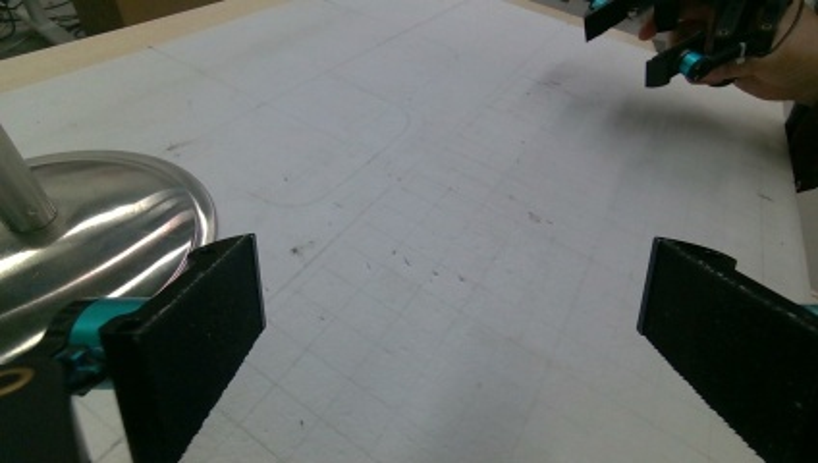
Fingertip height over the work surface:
9cm
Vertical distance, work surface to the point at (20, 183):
4cm
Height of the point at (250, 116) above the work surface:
0cm
